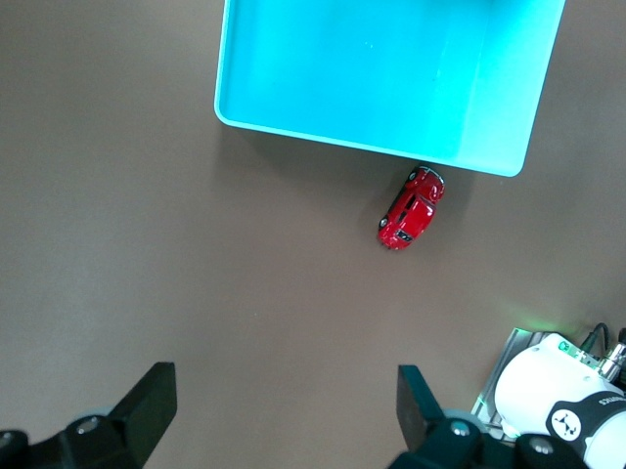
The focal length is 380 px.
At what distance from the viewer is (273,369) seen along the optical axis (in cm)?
47.4

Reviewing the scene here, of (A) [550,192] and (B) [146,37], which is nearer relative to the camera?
(B) [146,37]

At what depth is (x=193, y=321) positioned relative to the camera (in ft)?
1.42

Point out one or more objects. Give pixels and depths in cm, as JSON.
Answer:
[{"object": "red beetle toy", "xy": [411, 207], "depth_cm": 44.3}, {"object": "blue box", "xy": [392, 68], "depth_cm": 42.5}]

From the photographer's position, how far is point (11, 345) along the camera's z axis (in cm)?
38.8

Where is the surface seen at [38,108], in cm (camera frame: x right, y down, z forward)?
(-25.6, -11.8, 34.7)

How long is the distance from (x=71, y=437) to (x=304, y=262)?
0.36 meters

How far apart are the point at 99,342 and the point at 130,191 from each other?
175 millimetres

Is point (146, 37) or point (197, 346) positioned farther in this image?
point (197, 346)

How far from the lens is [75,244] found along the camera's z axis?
0.38 meters

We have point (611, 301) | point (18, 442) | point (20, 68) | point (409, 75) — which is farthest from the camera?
point (611, 301)

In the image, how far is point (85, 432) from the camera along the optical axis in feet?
0.34

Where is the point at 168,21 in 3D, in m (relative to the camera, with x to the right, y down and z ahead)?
(-0.139, -0.203, 0.355)

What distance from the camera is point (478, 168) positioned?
37.2cm

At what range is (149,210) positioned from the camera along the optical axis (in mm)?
390

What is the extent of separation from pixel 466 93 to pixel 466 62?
0.04 m

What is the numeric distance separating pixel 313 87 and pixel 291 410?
1.317ft

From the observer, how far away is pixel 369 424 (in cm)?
53.0
